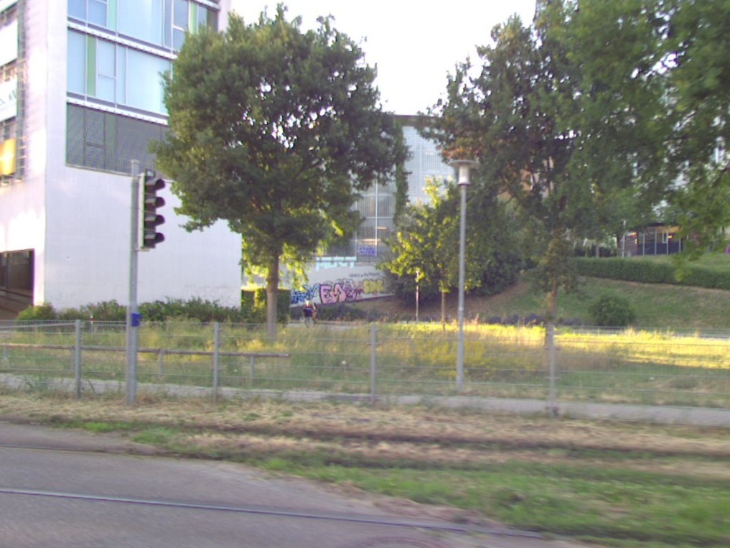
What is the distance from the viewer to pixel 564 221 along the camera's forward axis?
18967 mm

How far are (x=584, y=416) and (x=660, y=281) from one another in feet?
156

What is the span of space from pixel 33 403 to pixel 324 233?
1210 cm

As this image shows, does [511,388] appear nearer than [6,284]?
Yes

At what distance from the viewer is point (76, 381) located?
14741 millimetres

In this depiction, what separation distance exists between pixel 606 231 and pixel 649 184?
2472mm

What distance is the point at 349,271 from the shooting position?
67228mm

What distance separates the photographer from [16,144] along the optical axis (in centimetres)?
3179

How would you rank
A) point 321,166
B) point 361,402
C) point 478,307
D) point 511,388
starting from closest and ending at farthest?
point 361,402 < point 511,388 < point 321,166 < point 478,307

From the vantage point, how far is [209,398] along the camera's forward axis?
11170 mm

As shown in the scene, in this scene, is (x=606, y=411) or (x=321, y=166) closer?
(x=606, y=411)

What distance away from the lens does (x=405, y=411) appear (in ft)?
32.6

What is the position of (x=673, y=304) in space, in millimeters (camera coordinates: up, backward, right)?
(-2101, -49279, 21966)

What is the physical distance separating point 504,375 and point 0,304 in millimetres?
38521

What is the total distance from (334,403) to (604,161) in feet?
29.5

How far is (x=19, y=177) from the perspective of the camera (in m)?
31.8

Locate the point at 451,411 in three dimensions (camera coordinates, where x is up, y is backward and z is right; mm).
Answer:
(-1857, -9845, 1220)

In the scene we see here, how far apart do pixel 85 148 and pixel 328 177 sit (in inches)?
594

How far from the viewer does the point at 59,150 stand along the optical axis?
30931mm

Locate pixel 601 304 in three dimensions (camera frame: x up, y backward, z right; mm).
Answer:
(-2044, -48608, 16451)

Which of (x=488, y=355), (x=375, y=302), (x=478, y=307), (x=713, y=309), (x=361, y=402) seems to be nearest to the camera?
(x=361, y=402)

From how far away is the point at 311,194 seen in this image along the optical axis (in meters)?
23.2

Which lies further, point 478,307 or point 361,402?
point 478,307
